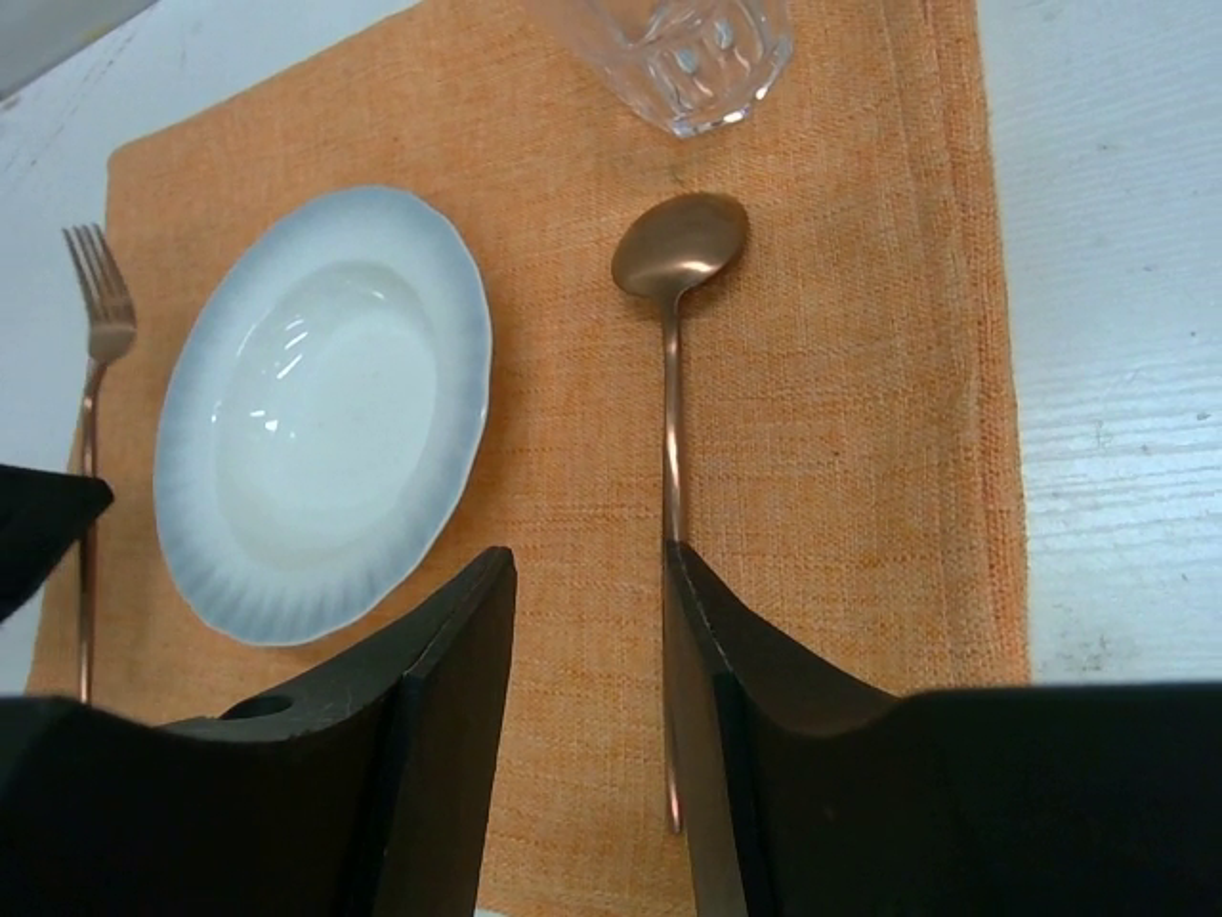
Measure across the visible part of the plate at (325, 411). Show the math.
Actual size ≈ 17.6 cm
Edges: (248, 640), (398, 189)
Apparent size = √((398 − 248)² + (640 − 189)²) = 475 px
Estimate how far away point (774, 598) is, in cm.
22.4
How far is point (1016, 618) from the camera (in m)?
0.18
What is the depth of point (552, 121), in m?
0.30
